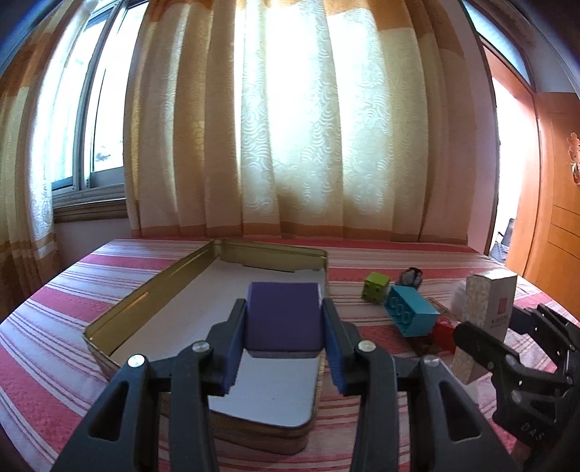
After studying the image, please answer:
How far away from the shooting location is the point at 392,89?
45.4 centimetres

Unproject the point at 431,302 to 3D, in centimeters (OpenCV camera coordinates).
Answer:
(21.2, 7.8, 25.9)

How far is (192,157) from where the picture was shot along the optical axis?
0.456 metres

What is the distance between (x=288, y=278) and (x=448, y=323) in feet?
0.801

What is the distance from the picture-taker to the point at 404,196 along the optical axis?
544 mm

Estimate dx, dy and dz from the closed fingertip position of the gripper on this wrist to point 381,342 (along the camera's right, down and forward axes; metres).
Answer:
(0.110, 0.071, 0.085)

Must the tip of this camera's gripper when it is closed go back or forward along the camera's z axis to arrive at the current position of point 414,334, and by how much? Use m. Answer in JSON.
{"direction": "forward", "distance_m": 0.066}

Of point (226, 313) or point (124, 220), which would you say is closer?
point (226, 313)

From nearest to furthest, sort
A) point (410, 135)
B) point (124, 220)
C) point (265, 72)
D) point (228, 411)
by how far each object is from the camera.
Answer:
point (228, 411) → point (265, 72) → point (410, 135) → point (124, 220)

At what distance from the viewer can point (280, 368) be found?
180mm

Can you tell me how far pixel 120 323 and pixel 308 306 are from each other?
193mm

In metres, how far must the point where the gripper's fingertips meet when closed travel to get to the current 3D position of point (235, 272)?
0.240

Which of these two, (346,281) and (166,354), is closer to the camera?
(166,354)

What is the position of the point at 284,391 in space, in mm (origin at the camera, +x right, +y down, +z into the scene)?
(0, 117, 155)

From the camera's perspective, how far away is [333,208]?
0.531m

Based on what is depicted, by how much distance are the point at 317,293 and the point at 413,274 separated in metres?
0.225

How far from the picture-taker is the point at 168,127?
16.21 inches

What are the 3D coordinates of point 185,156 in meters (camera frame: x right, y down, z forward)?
(-0.231, -0.215, 0.450)

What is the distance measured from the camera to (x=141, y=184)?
47.3 centimetres

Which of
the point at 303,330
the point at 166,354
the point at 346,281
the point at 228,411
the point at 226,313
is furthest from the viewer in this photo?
the point at 346,281

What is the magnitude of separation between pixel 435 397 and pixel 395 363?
0.080ft

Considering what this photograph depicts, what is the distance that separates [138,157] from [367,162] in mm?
591

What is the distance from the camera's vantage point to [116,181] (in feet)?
1.979

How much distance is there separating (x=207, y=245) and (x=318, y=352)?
294 millimetres

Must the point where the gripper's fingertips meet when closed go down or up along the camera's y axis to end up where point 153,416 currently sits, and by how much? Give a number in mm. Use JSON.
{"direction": "down", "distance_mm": 22}

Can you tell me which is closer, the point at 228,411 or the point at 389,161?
the point at 228,411

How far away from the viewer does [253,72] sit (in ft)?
1.239
